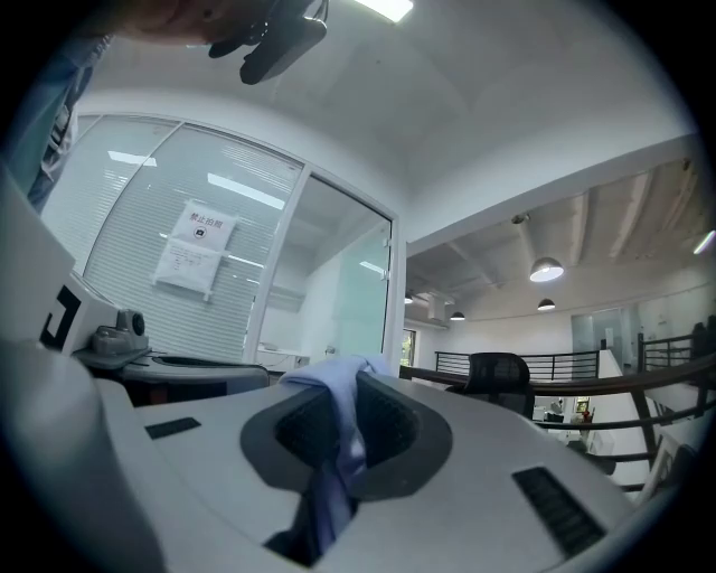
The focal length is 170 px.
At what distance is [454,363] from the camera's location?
595.5cm

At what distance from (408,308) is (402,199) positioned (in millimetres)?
4658

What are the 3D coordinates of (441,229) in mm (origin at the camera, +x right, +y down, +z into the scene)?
(742, -525, 1321)

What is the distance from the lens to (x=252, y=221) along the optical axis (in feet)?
2.872

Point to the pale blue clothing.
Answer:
(350, 430)

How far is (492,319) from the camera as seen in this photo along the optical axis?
200.10 inches

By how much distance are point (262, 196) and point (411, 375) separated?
170.6cm

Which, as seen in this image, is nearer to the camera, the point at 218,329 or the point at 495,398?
the point at 495,398

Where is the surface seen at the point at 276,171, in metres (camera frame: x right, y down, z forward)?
(-0.566, -0.856, 1.000)

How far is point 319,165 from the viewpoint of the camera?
1200mm

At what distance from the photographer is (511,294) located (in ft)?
15.238

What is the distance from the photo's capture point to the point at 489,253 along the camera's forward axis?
3695 mm

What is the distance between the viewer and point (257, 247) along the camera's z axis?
0.879 metres

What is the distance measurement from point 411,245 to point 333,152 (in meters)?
1.179

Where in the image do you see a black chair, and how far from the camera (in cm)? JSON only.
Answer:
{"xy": [500, 379], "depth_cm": 54.4}

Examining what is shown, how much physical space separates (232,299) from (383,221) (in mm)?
1451

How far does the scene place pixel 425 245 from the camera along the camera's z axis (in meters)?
1.585

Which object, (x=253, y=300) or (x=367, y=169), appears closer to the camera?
(x=253, y=300)

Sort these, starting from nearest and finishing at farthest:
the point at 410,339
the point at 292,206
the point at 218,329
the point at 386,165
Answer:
1. the point at 218,329
2. the point at 292,206
3. the point at 386,165
4. the point at 410,339

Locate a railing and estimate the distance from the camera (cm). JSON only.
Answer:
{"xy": [450, 358], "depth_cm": 616.3}
